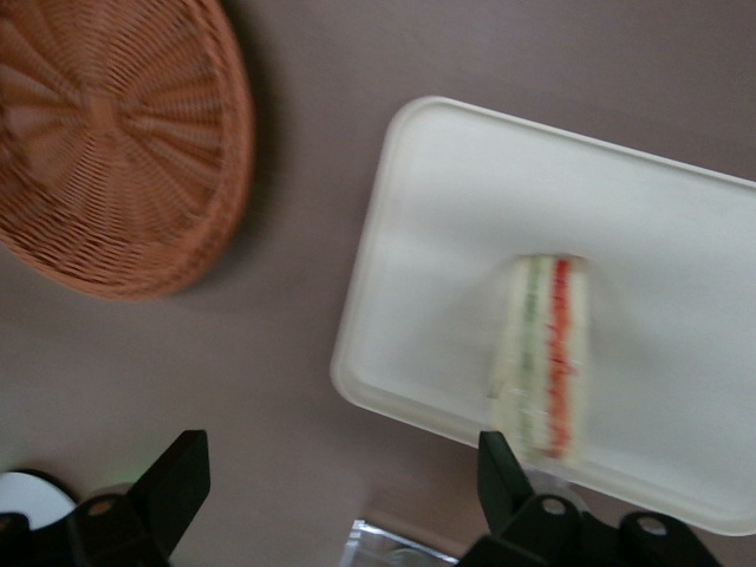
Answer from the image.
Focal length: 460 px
Could you estimate how far the tray at x=449, y=190 is from the fingertips of the gripper, in cm?

approx. 22.2 centimetres

